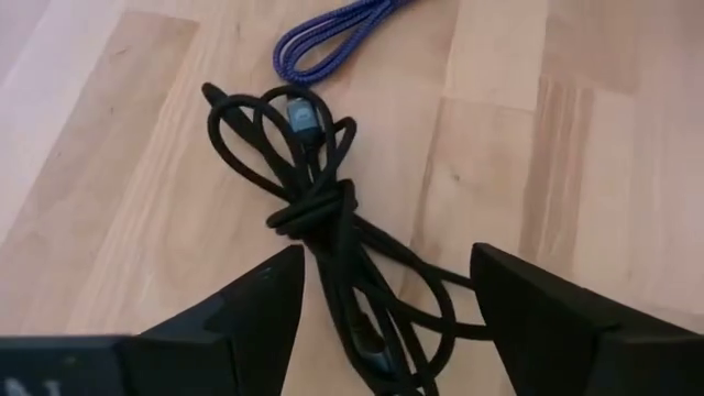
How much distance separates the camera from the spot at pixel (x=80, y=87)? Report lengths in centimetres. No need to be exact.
~19 cm
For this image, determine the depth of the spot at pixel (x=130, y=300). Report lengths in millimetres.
~159 mm
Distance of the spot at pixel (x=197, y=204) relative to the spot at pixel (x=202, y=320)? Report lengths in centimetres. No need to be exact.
~12 cm
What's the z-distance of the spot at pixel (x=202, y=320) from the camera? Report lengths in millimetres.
~63 mm
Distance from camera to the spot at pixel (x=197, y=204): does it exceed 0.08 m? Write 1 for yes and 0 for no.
1
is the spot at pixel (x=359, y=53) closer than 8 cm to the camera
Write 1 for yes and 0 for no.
0
